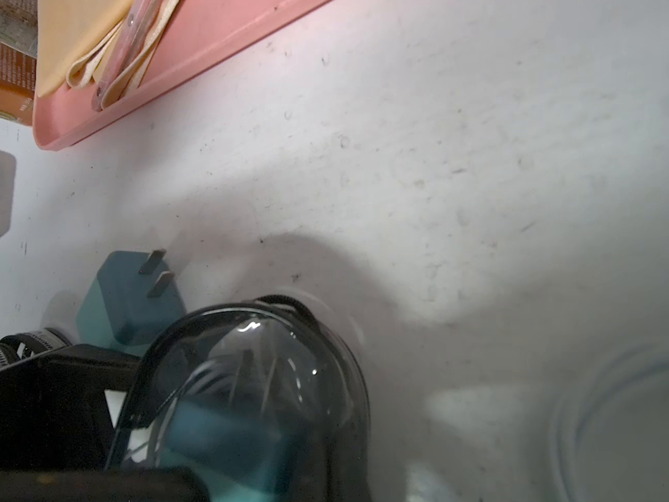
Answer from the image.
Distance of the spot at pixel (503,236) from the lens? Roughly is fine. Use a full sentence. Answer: From the lens, the spot at pixel (503,236) is about 95mm away.
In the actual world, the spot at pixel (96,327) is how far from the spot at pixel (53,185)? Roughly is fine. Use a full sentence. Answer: The actual distance between the spot at pixel (96,327) and the spot at pixel (53,185) is close to 176mm.
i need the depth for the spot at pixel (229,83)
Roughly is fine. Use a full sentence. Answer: In this image, the depth of the spot at pixel (229,83) is roughly 162mm.
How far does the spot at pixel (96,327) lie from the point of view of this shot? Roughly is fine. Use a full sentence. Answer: The camera is separated from the spot at pixel (96,327) by 155mm.
